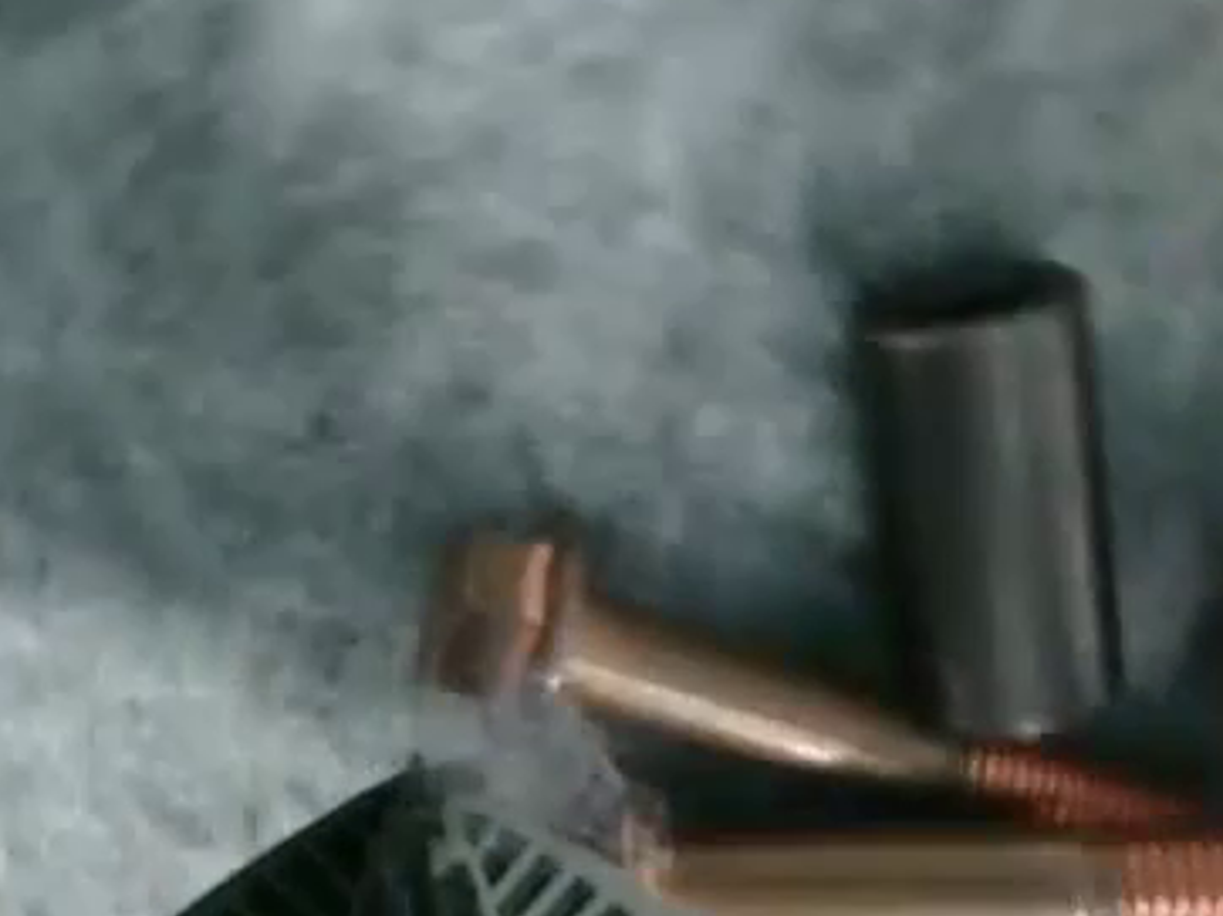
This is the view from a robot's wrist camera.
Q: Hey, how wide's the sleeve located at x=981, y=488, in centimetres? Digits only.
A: 1.8
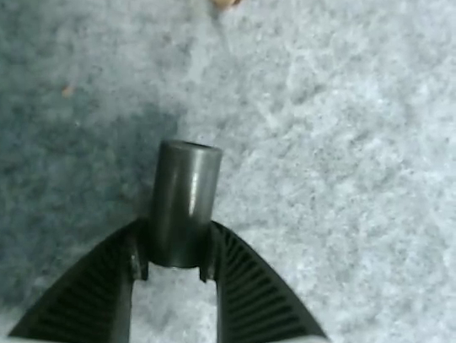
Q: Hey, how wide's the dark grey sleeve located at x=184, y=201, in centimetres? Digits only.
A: 1.8
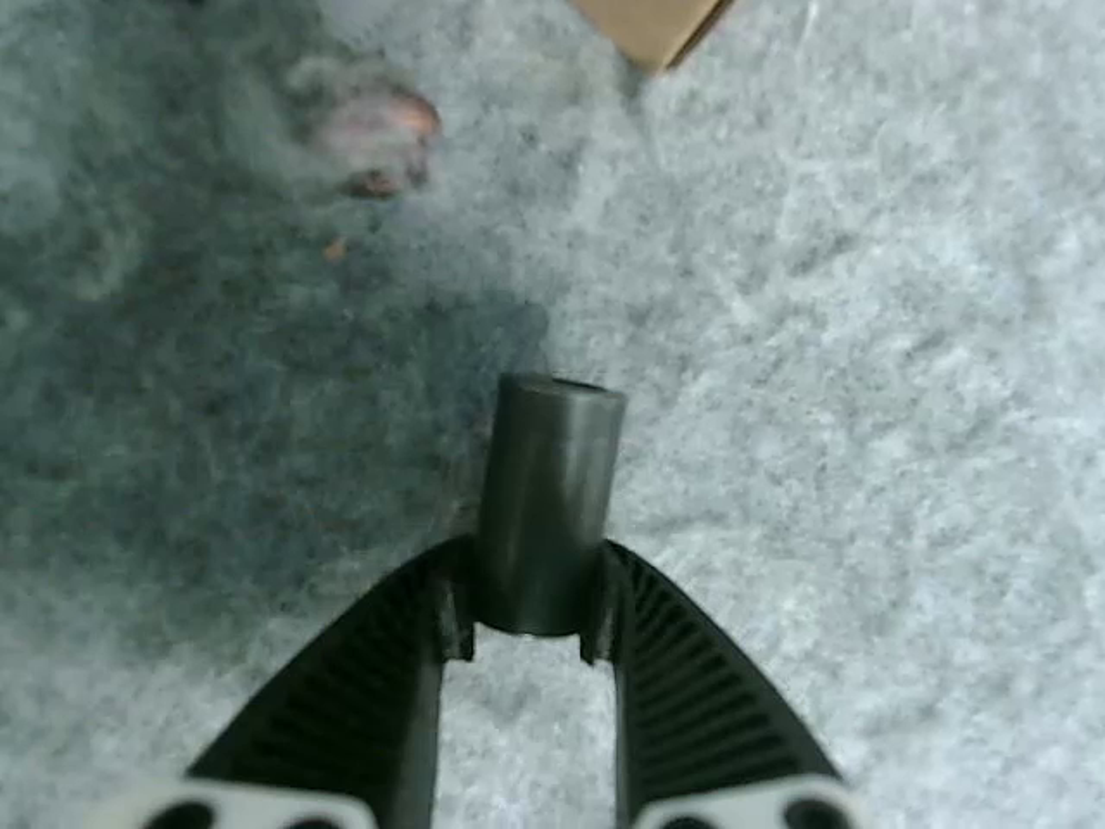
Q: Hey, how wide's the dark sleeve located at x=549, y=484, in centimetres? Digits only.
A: 1.9
